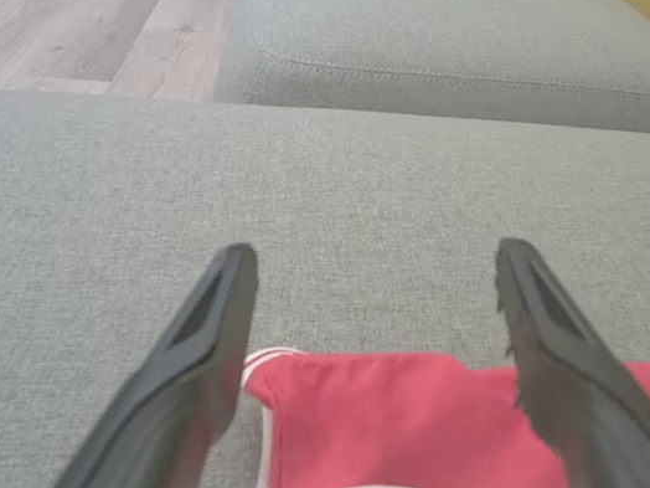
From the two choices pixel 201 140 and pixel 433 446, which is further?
pixel 201 140

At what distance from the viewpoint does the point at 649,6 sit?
2.773 feet

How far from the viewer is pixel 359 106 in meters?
0.57

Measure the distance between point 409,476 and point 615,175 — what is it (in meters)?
0.27

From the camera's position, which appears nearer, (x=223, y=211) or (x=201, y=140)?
(x=223, y=211)

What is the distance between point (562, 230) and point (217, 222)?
16.9 cm

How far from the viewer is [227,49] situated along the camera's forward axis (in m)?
0.66

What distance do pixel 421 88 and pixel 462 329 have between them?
38.6 cm

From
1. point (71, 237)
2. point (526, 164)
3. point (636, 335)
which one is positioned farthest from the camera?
point (526, 164)

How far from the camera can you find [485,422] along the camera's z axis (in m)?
0.18

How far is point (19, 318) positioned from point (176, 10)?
59.89 inches

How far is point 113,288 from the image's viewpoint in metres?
0.25

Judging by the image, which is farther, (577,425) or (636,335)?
(636,335)

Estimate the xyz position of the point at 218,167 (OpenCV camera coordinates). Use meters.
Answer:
(-0.057, -0.042, 0.329)

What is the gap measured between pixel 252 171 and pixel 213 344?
251 millimetres

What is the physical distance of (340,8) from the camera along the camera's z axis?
631 mm

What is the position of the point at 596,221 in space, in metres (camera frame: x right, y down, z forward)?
(0.141, -0.012, 0.305)

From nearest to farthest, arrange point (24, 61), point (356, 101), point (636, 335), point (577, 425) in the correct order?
point (577, 425) → point (636, 335) → point (356, 101) → point (24, 61)

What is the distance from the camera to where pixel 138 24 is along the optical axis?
1.49 m

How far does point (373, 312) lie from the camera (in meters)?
0.24

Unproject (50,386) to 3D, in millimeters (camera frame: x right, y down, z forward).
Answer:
(-92, 48, 213)

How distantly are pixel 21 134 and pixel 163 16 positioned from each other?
4.340 ft

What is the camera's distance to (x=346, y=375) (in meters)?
0.17
